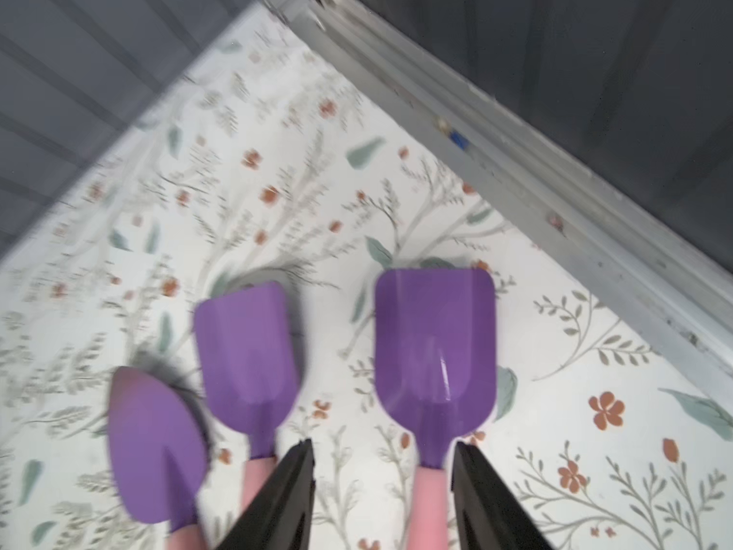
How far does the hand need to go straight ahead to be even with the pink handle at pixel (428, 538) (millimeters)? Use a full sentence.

Along where the gripper points, the separation between its tips and the pink handle at pixel (428, 538) is 29 mm.

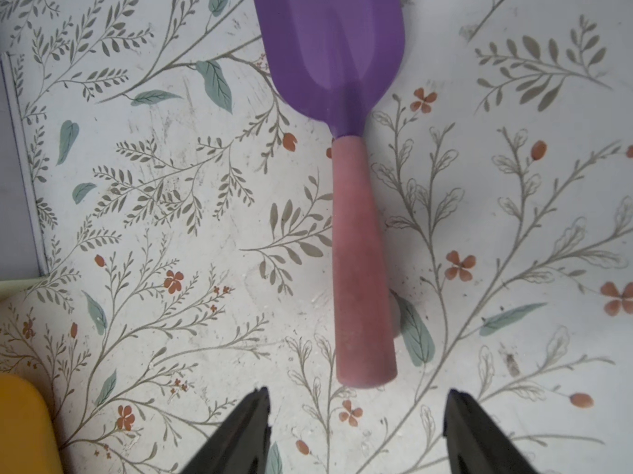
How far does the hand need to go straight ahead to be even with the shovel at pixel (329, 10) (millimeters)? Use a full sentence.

Along where the gripper points, the separation between its tips and the shovel at pixel (329, 10) is 120 mm.

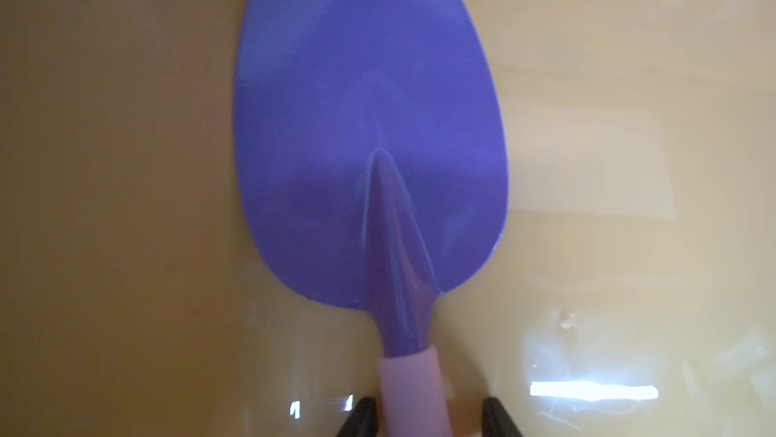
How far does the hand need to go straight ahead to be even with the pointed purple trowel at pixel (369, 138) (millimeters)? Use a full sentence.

Along where the gripper points, the separation between its tips and the pointed purple trowel at pixel (369, 138) is 25 mm.

